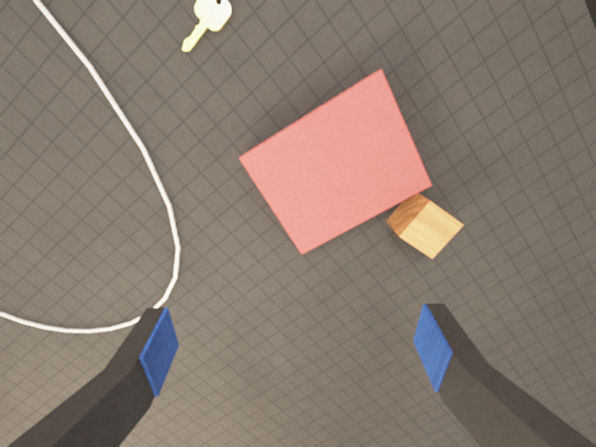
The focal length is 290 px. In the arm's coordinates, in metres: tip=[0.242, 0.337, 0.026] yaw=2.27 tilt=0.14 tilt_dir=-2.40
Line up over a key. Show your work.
Key: at (209, 20)
Going straight down, the gripper lands at: (296, 227)
Offset right in the image: about -0.057 m
Offset up in the image: about 0.143 m
Image right, in the arm's axes = (cos(yaw), sin(yaw)) = (cos(2.27), sin(2.27)) = (-0.644, 0.765)
Image up, in the arm's axes = (-sin(yaw), cos(yaw)) = (-0.765, -0.644)
Move = offset right * image right + offset up * image up = -0.057 * (-0.644, 0.765) + 0.143 * (-0.765, -0.644) = (-0.073, -0.136) m
New position = tip + move = (0.242, 0.337) + (-0.073, -0.136) = (0.169, 0.201) m
Length of the move = sqrt((-0.073)^2 + (-0.136)^2) = 0.154 m
Lined up already (within 0.02 m)? 0.154 >= 0.02, so no
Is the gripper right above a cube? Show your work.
Cube: at (424, 224)
Going straight down, the gripper lands at: (296, 227)
Offset right in the image: about 0.097 m
Offset up in the image: about 0.006 m
Image right, in the arm's axes = (cos(yaw), sin(yaw)) = (cos(2.27), sin(2.27)) = (-0.644, 0.765)
Image up, in the arm's axes = (-sin(yaw), cos(yaw)) = (-0.765, -0.644)
Move = offset right * image right + offset up * image up = 0.097 * (-0.644, 0.765) + 0.006 * (-0.765, -0.644) = (-0.067, 0.070) m
New position = tip + move = (0.242, 0.337) + (-0.067, 0.070) = (0.175, 0.407) m
Length of the move = sqrt((-0.067)^2 + 0.070^2) = 0.097 m
Lined up (within 0.02 m)? 0.097 >= 0.02, so no
